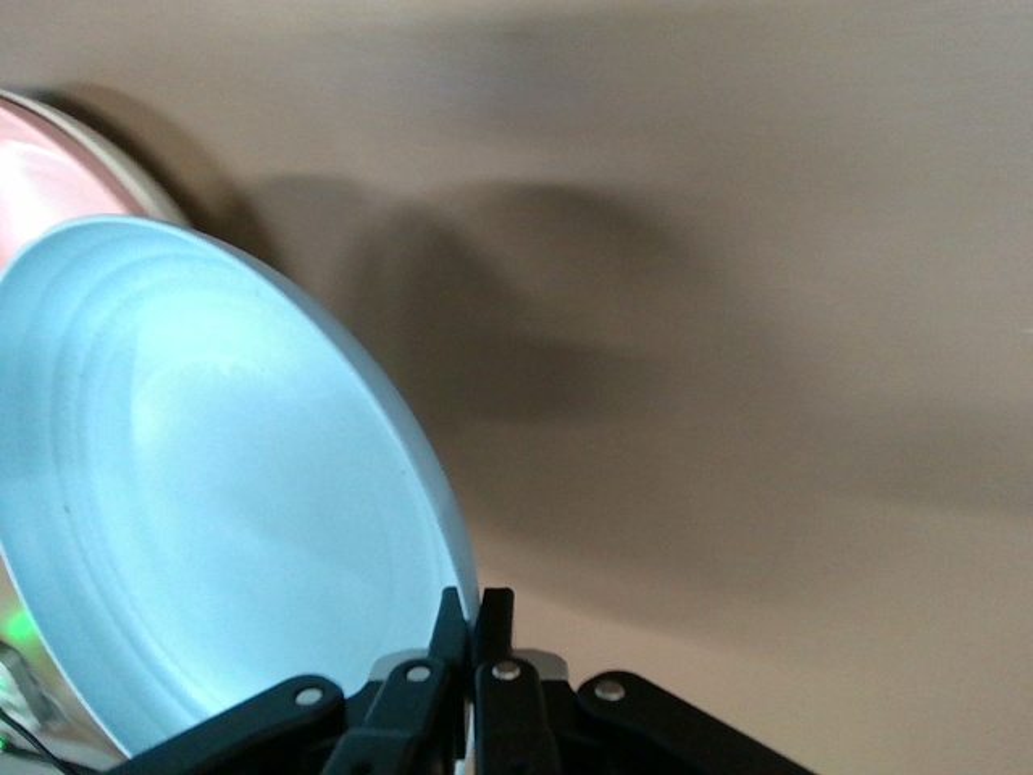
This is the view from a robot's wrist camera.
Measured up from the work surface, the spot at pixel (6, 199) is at 0.031 m.
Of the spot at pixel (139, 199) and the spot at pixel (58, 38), the spot at pixel (58, 38) is lower.
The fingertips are 0.108 m off the work surface.
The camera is 0.206 m above the work surface.
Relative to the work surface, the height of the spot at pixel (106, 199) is 0.033 m.
